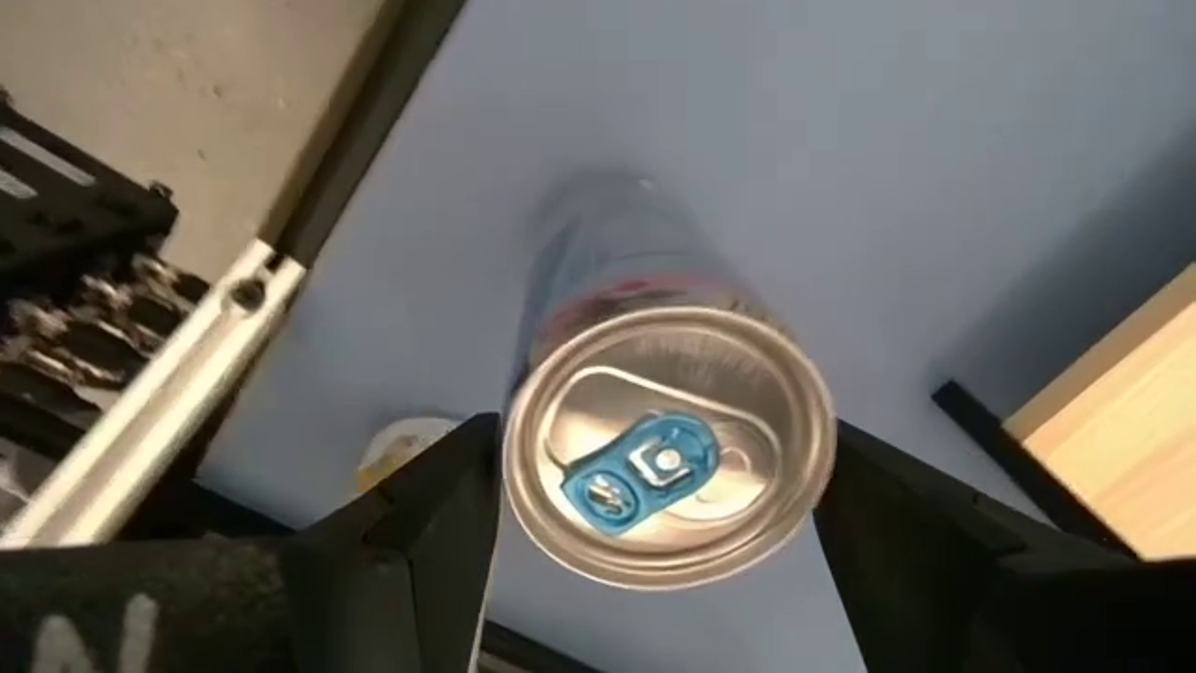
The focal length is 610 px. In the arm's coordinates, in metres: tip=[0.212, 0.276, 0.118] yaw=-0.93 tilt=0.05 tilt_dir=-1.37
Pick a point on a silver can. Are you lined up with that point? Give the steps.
Silver can: at (666, 449)
Where the gripper would land: (665, 443)
Error right in the picture ≈ -0.003 m
Error up in the picture ≈ 0.010 m
Picture right, in the arm's axes = (cos(yaw), sin(yaw)) = (cos(-0.93), sin(-0.93)) = (0.598, -0.802)
Picture up, in the arm's axes = (-sin(yaw), cos(yaw)) = (0.802, 0.598)
Move = error right × picture right + error up × picture up = -0.003 × (0.598, -0.802) + 0.010 × (0.802, 0.598) = (0.006, 0.008) m
Target = tip + move = (0.212, 0.276) + (0.006, 0.008) = (0.218, 0.284) m
Distance to move = √(0.006² + 0.008²) = 0.010 m
Lined up (within 0.02 m)? 0.010 < 0.02, so yes
